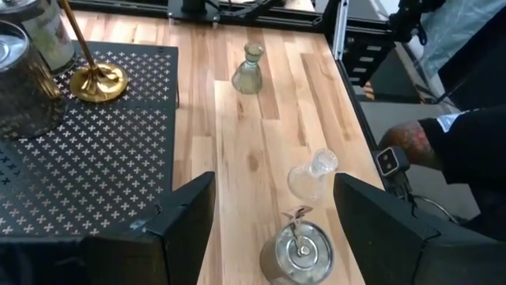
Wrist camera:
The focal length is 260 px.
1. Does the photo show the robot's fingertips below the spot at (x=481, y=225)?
No.
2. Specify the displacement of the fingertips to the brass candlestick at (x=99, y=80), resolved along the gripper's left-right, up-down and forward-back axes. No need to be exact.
8 inches left / 1 inch up / 9 inches forward.
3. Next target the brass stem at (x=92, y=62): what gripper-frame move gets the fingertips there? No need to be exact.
8 inches left / 2 inches up / 9 inches forward.
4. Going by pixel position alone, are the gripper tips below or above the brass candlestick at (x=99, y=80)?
The gripper tips appear below the brass candlestick at (x=99, y=80) in the picture.
